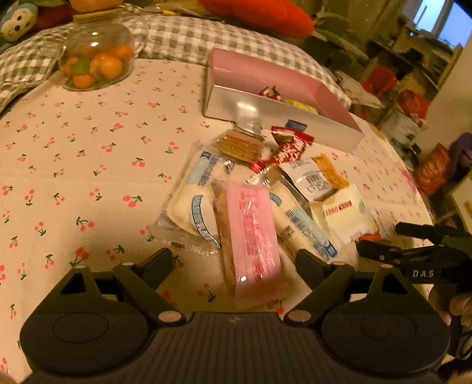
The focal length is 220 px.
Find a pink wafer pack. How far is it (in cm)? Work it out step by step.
Pixel: (254, 236)
Opposite edges: (238, 182), (260, 305)
Size in pixels = √((260 − 238)² + (305 − 182)²) = 125 px
True size ≈ 9.1 cm
Depth = focal length × true size / size in pixels = 220 × 9.1 / 125 = 16.0 cm
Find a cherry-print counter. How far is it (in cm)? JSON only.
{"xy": [88, 165], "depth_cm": 18.2}
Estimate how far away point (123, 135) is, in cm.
21.8
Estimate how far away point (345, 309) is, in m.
0.058
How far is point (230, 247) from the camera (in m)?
0.146
